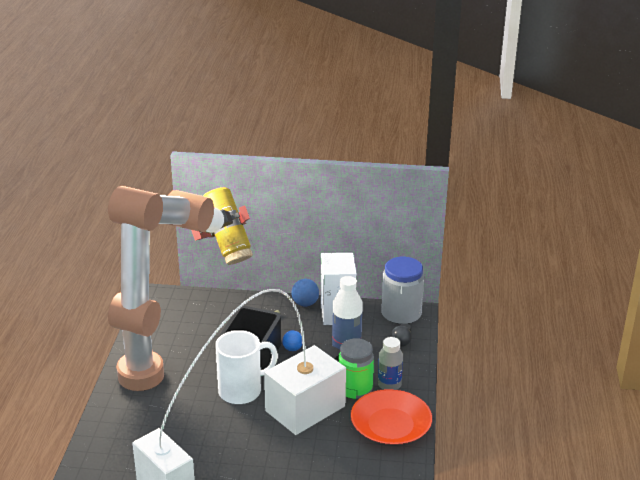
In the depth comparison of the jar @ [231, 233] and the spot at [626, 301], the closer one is the jar @ [231, 233].
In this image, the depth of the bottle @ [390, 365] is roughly 1.92 m.
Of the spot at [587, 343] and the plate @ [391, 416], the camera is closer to the plate @ [391, 416].
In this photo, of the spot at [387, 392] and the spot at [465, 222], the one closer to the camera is the spot at [387, 392].
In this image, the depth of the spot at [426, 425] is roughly 1.85 m.
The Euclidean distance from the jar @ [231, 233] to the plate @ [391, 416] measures 0.53 m.
